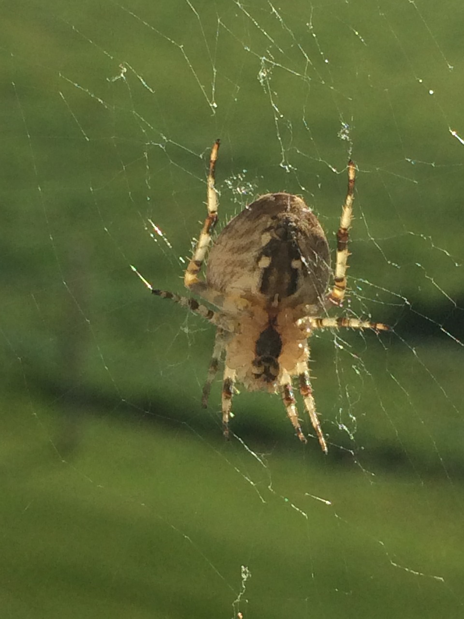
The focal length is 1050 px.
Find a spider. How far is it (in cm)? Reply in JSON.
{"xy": [268, 296], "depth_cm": 8.0}
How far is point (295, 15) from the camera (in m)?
0.10
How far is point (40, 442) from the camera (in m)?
0.09
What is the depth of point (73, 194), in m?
0.10
